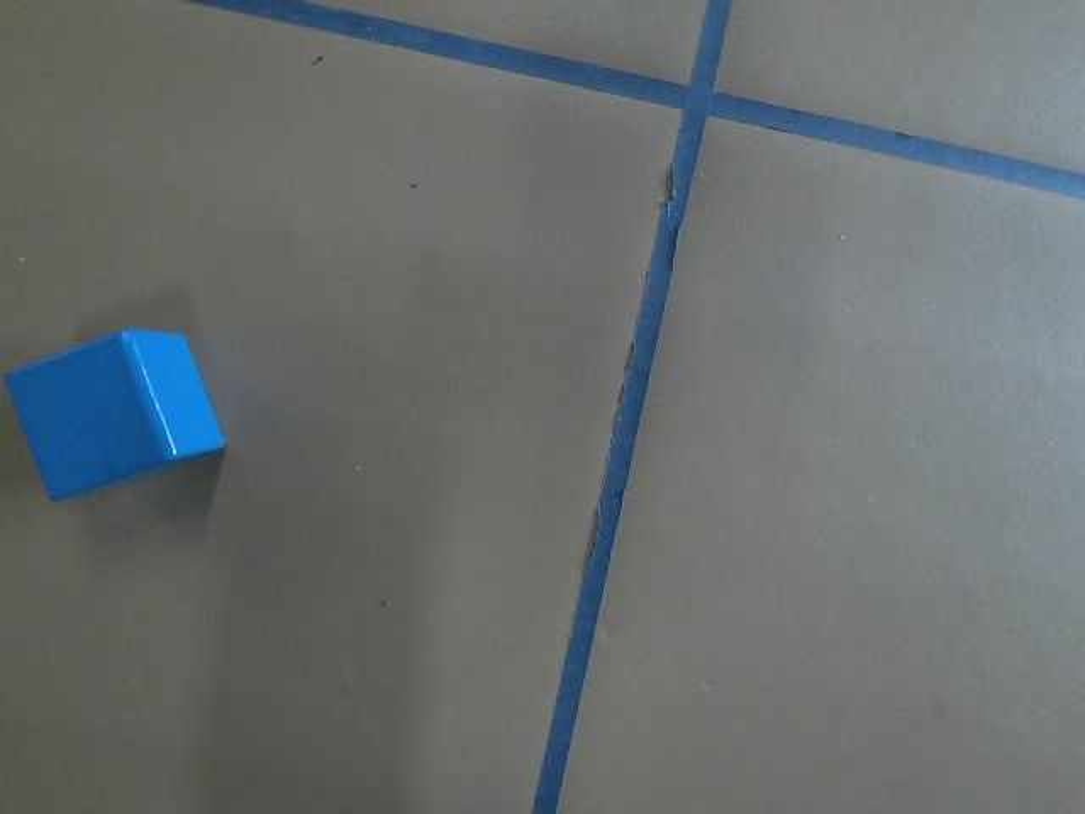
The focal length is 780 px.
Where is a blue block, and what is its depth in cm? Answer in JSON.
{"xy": [114, 407], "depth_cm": 28.1}
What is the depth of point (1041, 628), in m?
0.345
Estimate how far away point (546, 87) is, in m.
0.330
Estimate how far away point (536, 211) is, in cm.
33.2
